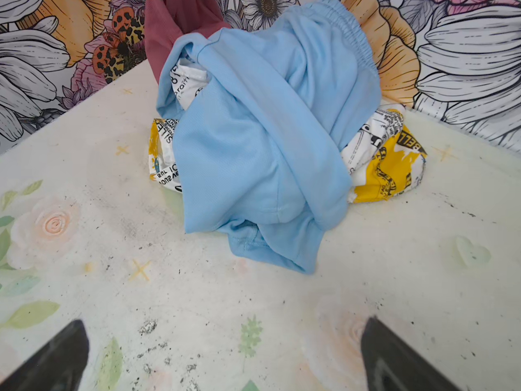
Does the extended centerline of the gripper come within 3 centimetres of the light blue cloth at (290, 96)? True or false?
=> false
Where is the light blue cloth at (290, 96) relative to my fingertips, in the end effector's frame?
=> right: 7.2 centimetres / up: 2.8 centimetres / forward: 22.5 centimetres
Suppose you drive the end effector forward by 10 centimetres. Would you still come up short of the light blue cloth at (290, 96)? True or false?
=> true
